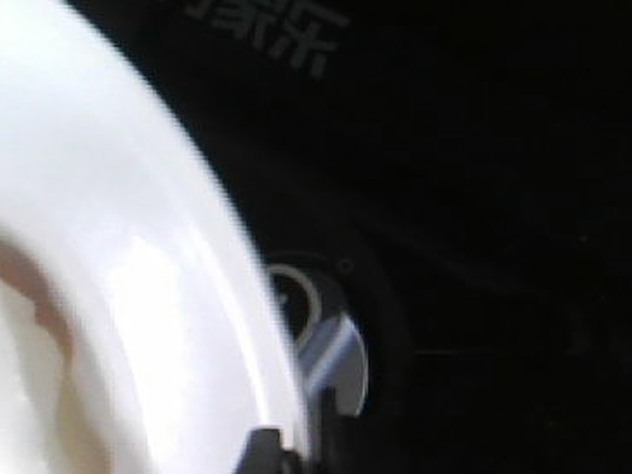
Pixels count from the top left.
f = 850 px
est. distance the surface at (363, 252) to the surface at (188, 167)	0.073 meters
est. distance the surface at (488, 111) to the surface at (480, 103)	0.003 meters
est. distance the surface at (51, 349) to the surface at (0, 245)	0.018 meters
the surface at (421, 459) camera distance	0.178 meters
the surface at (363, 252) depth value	0.182 meters
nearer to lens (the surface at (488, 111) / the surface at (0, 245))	The surface at (0, 245)
